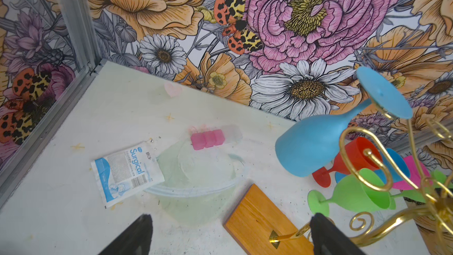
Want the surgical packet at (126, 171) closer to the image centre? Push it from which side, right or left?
left
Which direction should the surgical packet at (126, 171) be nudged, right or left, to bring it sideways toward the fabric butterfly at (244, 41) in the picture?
right
